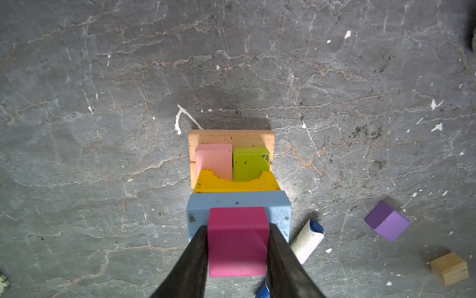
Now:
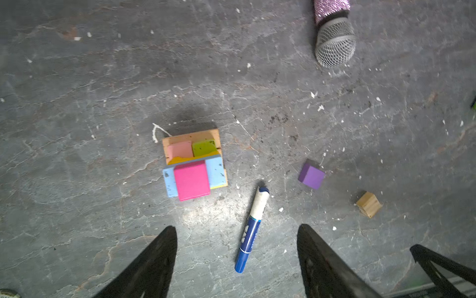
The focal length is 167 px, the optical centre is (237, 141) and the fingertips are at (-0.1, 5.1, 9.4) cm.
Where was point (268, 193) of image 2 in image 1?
[322, 233]
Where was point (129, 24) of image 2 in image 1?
out of view
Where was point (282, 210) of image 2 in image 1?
[330, 252]
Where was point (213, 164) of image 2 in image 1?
[275, 215]
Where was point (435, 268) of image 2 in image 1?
out of view
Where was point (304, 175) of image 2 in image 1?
[381, 220]
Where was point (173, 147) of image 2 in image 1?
[204, 153]
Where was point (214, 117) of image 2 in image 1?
[269, 112]
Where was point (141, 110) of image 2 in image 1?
[163, 82]
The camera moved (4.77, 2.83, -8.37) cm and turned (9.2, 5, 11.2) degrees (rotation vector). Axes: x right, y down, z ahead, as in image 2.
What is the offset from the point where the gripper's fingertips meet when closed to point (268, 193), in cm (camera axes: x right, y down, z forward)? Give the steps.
In image 1: (322, 233)
Lens distortion: small
Corrected for the turn = (322, 233) rotated by (-9.2, -5, -11.2) degrees = (331, 247)
Shift in x = 331 - 268 = 63 px
Pixels from centre = 331 - 237 = 94 px
Depth = (focal length * move right - pixels from centre * move ahead) / shift = (167 * 4.77 - 94 * (-8.37)) / 63 = (796.59 - (-786.78)) / 63 = 1583.37 / 63 = 25.1 cm
Right of the camera ~ 4.6 cm
Down from the camera ~ 7.3 cm
From the fingertips = (right, down, depth) - fingertips = (4.6, 7.3, 25.1) - (-0.1, 5.1, 9.4) = (4.7, 2.2, 15.7) cm
Would the fingertips close on that exact spot? no
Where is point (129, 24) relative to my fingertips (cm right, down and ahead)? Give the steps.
In image 1: out of view, so can't triangulate
Depth ~ 21.1 cm
Right of the camera ~ -13.8 cm
Down from the camera ~ -13.7 cm
From the fingertips = (right, down, depth) - fingertips = (-13.8, -13.7, 21.1) - (-0.1, 5.1, 9.4) = (-13.7, -18.8, 11.7) cm
Would the fingertips close on that exact spot? no
